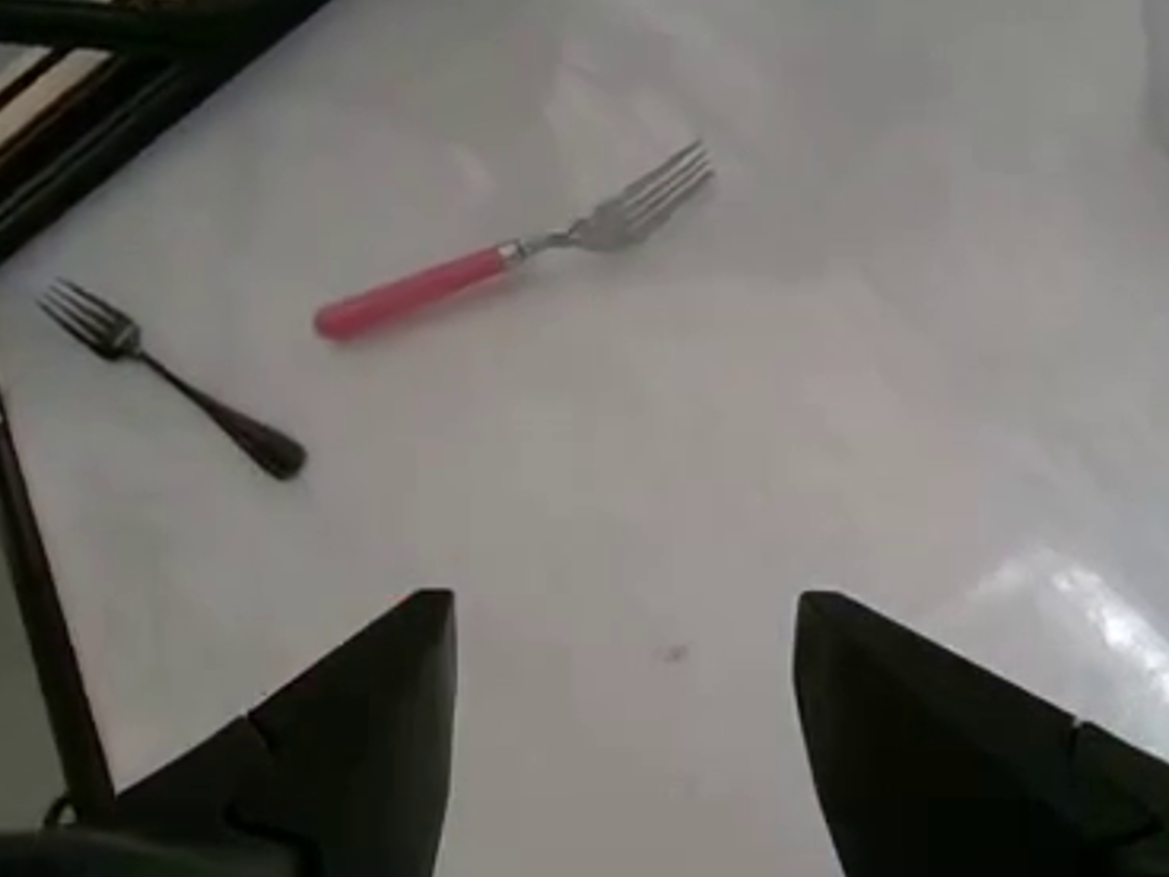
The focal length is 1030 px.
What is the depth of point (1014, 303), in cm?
37.6
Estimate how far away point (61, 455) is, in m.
0.537
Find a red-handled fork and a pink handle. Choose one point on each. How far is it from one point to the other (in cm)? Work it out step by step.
Red-handled fork: at (624, 220), depth ≈ 45.9 cm
Pink handle: at (370, 309), depth ≈ 48.1 cm
Gap in the image plane ≈ 12.2 cm
Depth gap = 48.1 - 45.9 = 2.2 cm
Straight-line distance = sqrt(gap in the image plane^2 + depth gap^2) = sqrt(12.2^2 + 2.2^2) = 12.4 cm
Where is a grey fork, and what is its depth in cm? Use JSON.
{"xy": [87, 316], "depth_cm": 56.3}
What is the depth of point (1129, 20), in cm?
40.3
